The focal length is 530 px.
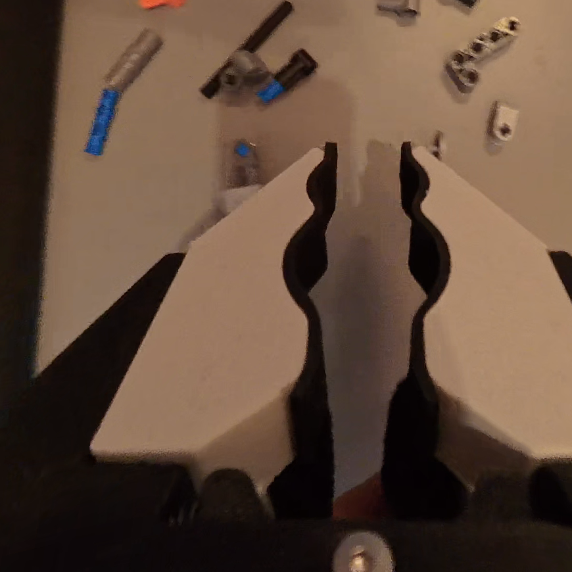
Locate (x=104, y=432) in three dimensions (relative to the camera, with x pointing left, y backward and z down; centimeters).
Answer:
(2.1, -7.3, 1.7)

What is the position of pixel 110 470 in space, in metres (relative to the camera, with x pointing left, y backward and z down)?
(0.019, -0.069, 0.020)

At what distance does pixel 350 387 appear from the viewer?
0.19 meters

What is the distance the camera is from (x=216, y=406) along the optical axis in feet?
0.24

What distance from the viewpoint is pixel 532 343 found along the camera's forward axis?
0.07m

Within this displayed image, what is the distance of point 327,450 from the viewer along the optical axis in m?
0.19

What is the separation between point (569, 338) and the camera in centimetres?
7.4

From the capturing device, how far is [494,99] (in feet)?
0.59

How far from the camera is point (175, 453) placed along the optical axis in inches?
2.75

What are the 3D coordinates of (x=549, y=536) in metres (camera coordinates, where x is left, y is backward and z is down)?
(-0.026, -0.053, 0.024)

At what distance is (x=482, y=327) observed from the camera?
0.08 m

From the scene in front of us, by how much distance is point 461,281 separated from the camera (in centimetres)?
8.5
